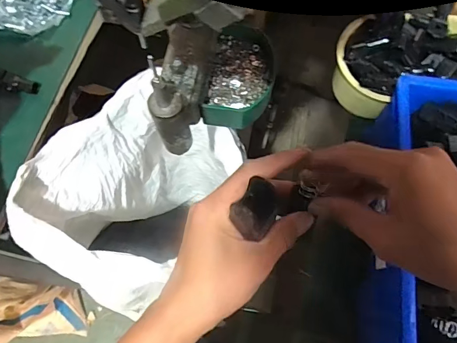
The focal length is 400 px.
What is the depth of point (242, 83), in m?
0.517
